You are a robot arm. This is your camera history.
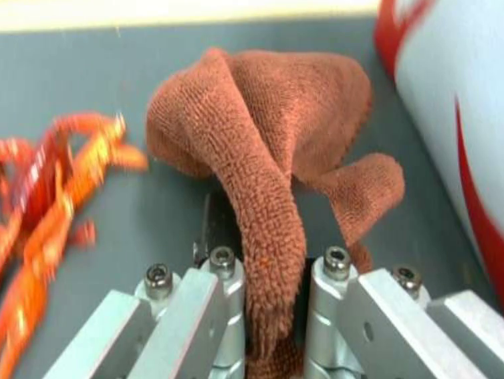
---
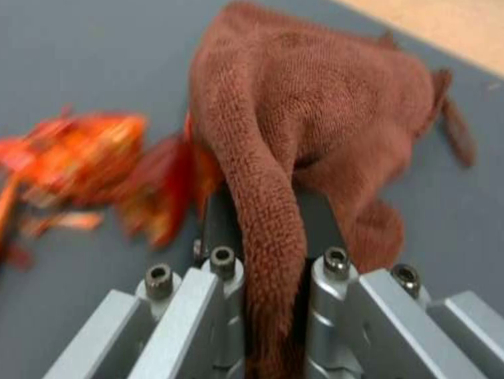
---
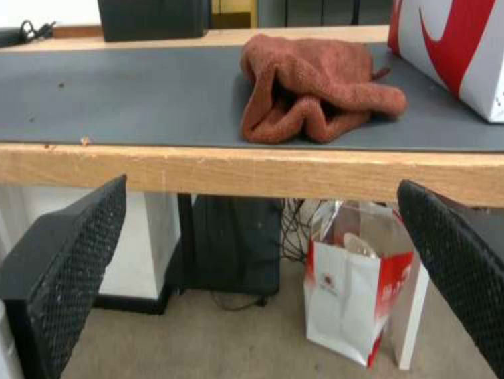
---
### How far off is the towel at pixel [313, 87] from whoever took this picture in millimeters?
216 millimeters

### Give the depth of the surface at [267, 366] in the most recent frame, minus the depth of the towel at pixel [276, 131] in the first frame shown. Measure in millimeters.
940 millimeters

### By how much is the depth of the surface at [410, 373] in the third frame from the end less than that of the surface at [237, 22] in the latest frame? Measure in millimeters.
2268 millimeters

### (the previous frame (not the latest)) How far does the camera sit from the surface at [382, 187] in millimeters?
157 millimeters

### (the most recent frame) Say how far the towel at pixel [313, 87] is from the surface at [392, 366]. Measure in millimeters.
1042 millimeters

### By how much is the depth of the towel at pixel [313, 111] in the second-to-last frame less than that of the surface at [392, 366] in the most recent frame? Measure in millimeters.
923 millimeters

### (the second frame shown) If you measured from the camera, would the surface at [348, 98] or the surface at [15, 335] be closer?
the surface at [15, 335]

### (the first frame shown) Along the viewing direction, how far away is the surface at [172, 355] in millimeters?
62 millimeters

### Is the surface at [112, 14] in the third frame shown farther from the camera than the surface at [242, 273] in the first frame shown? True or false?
true

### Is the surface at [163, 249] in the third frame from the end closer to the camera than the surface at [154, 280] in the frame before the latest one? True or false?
false

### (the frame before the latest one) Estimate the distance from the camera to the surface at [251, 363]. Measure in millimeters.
101 millimeters

